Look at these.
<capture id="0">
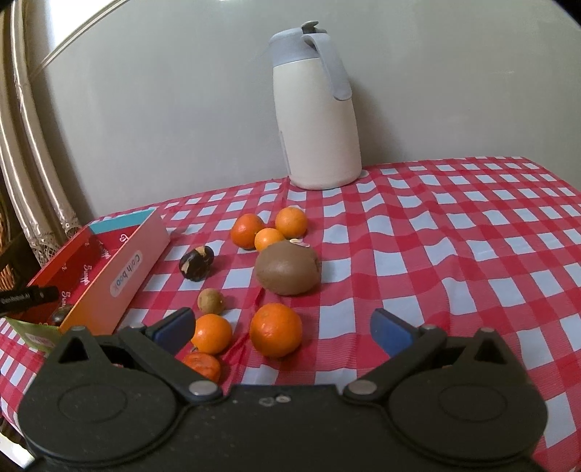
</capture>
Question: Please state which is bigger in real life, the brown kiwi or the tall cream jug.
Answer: tall cream jug

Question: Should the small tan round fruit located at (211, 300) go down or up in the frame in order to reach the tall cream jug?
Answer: up

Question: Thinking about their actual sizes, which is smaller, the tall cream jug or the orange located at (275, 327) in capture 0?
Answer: orange

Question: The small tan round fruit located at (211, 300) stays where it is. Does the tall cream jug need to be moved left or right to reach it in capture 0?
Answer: left

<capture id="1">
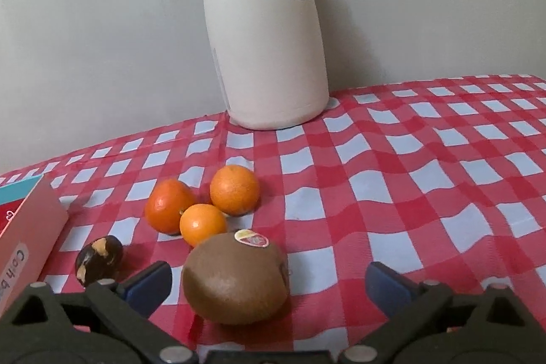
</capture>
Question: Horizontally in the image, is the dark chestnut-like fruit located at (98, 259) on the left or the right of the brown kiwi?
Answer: left

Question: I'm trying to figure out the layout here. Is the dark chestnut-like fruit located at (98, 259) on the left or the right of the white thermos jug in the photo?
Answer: left

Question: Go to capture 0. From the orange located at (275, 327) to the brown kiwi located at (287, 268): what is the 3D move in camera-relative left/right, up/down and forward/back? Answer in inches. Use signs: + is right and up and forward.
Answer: 0.3, 1.4, 1.9

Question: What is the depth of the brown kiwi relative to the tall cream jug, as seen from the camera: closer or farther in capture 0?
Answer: closer

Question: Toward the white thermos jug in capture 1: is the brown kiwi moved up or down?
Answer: up

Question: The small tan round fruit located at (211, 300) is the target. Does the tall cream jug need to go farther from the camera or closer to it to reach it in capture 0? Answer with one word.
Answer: closer

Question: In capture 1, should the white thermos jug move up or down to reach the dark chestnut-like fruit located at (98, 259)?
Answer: down

